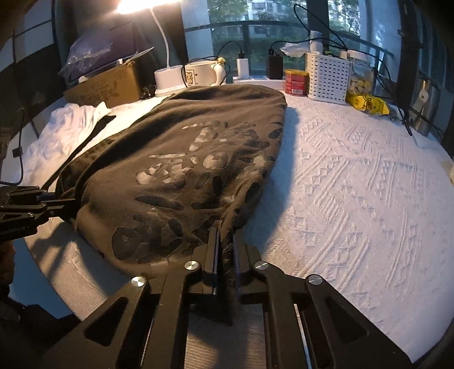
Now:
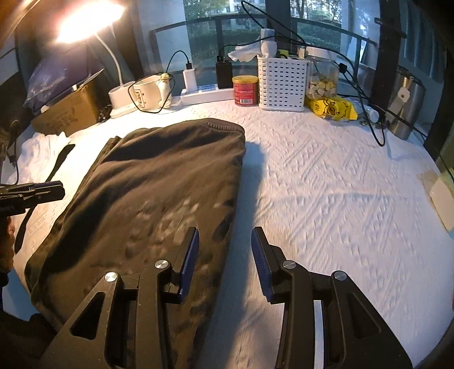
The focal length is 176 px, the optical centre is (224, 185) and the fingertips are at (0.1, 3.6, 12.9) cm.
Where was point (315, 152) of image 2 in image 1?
[365, 133]
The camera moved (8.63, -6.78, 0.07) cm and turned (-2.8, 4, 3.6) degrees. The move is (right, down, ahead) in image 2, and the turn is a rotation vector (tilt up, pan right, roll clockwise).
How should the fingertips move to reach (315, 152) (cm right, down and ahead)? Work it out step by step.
In image 1: (365, 133)
Lens distortion: too large to triangulate
Estimated depth ≈ 23.2 cm
Right of the camera ≈ 13.5 cm
Down from the camera ≈ -4.9 cm
Offset = (right, down, depth) - fingertips = (13.5, -4.9, 23.2) - (0.1, 3.6, 12.9) = (13.4, -8.5, 10.3) cm
If I closed now, would that point be between the fingertips? no
